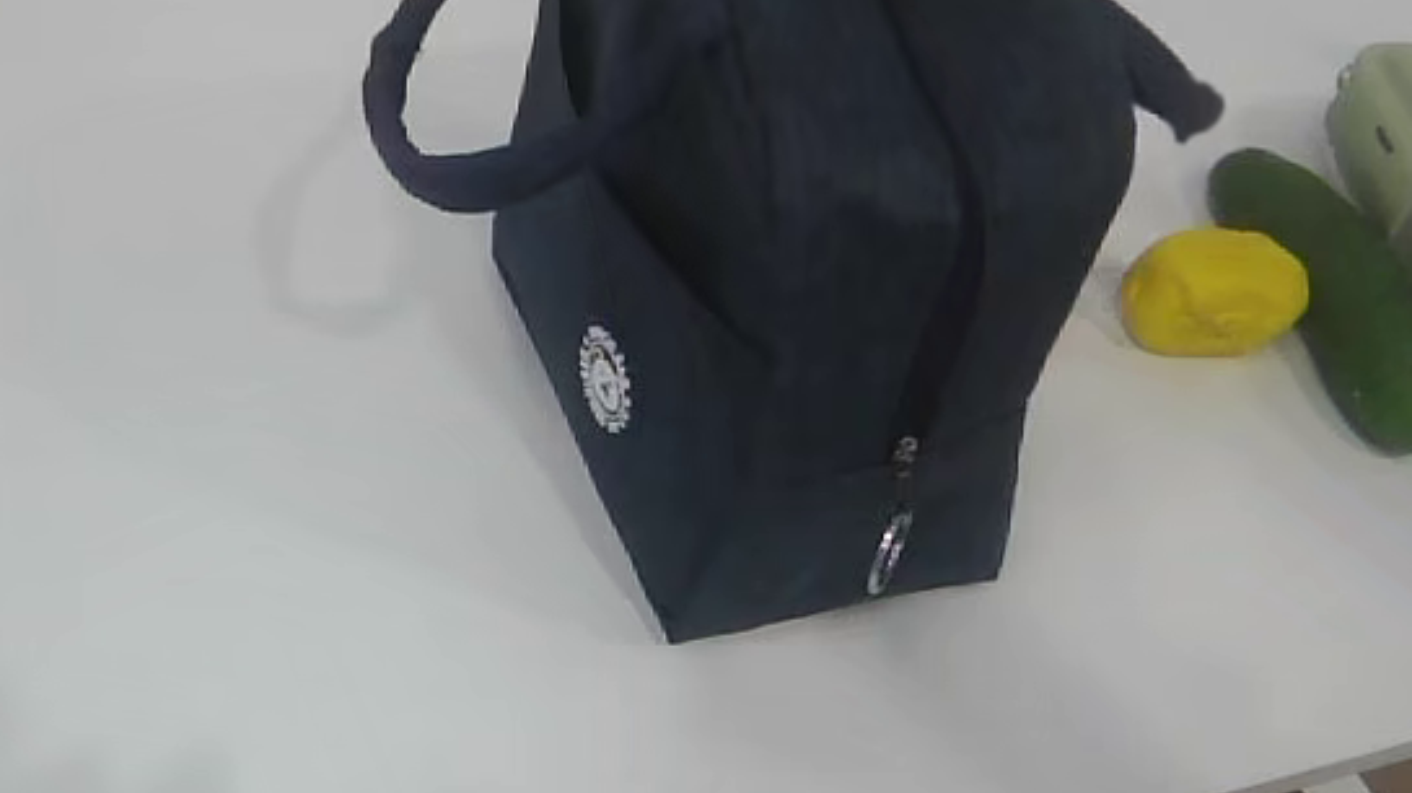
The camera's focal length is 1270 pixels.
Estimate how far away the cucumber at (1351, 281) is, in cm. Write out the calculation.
Physical size ≈ 4.4 cm
Edge pixels: (1306, 311), (1395, 253)
Apparent size = √((1395 - 1306)² + (311 - 253)²) = 106 px
Distance from the camera = focal length × physical size / apparent size = 1270 × 4.4 / 106 = 52.7 cm
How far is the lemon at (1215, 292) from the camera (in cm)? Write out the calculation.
Physical size ≈ 5.0 cm
Edge pixels: (1215, 229), (1215, 356)
Apparent size = 356 - 229 = 127 px
Distance from the camera = focal length × physical size / apparent size = 1270 × 5.0 / 127 = 50.0 cm
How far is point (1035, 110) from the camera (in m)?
0.333
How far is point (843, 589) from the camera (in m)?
0.425
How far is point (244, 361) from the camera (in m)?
0.512
